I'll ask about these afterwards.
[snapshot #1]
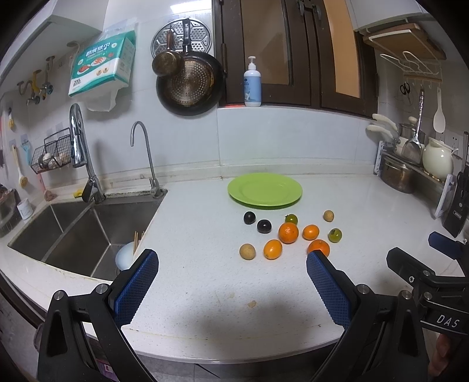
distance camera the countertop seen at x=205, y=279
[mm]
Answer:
270
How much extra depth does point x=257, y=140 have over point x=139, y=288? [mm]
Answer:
521
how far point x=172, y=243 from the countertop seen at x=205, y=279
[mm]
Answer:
118
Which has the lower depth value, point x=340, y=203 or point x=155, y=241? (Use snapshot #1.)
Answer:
point x=155, y=241
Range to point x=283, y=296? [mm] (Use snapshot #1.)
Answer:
232
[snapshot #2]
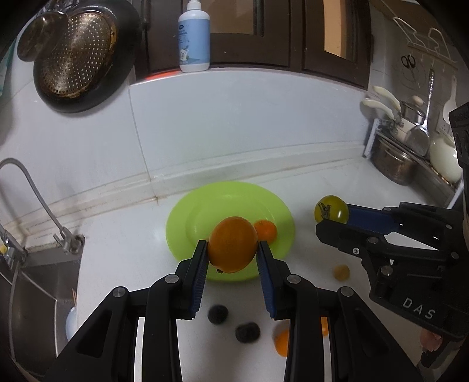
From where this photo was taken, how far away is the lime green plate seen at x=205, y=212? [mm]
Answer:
335
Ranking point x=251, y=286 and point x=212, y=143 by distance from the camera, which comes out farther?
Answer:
point x=212, y=143
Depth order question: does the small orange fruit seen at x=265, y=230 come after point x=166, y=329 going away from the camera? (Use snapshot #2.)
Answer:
Yes.
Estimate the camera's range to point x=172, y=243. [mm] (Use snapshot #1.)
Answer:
347
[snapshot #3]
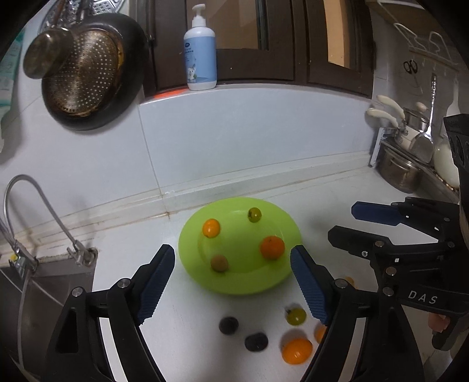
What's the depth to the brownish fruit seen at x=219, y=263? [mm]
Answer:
264
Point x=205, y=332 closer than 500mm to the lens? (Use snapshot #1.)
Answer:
Yes.
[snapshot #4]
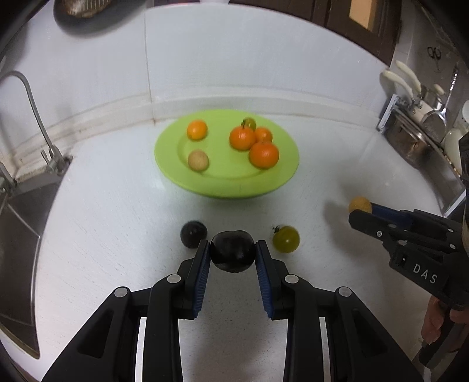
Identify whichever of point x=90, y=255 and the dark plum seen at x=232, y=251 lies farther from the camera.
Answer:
point x=90, y=255
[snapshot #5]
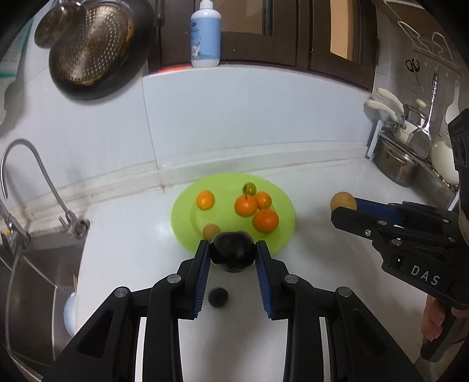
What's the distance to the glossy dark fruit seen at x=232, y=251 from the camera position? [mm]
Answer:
105
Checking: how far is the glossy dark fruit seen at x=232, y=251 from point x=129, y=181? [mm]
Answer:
348
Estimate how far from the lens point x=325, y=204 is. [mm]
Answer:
352
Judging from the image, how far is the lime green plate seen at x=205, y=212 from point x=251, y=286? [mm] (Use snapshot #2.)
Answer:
162
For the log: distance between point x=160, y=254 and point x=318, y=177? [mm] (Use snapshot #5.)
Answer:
403
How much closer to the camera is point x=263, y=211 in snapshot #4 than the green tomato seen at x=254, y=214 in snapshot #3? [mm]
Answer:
134
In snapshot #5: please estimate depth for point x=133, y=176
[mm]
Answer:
353
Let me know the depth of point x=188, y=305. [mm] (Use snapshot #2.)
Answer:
64
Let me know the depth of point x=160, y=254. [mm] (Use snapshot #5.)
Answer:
261
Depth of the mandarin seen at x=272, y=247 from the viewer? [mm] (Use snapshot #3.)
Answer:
271
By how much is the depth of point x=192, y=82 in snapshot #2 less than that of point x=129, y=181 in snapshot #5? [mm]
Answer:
89
